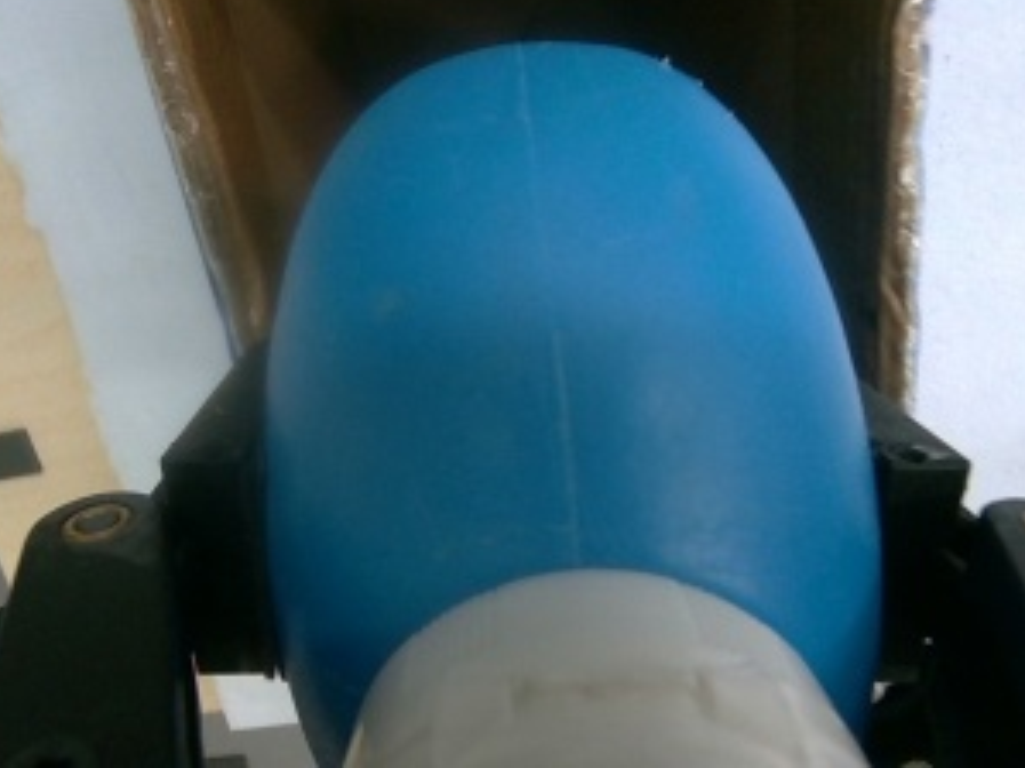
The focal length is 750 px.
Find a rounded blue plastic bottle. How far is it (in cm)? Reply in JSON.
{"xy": [563, 399], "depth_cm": 6.7}
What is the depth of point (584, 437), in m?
0.066
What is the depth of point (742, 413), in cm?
6.8
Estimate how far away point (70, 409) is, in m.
0.313
